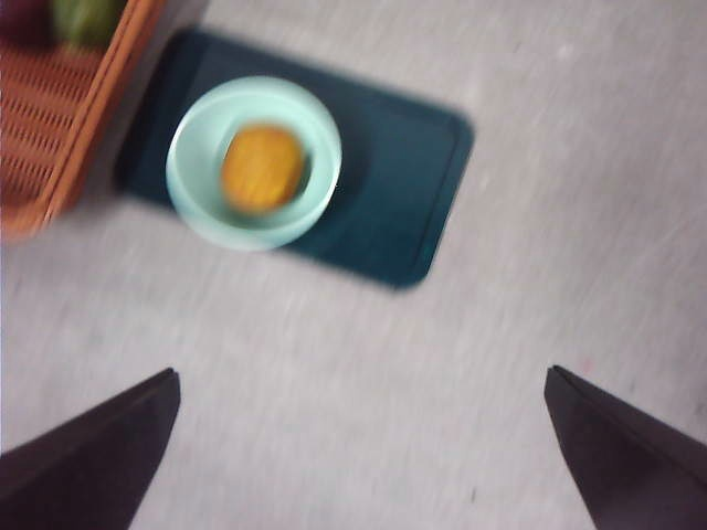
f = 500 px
**Question:** If the photo were rotated a quarter turn clockwise, would the wicker basket seen at x=60, y=96 end up nearer the top or bottom?
**Answer:** Top.

**Question:** To hide the teal bowl seen at x=241, y=102, which half of the photo should you cover, the left or right?
**Answer:** Left.

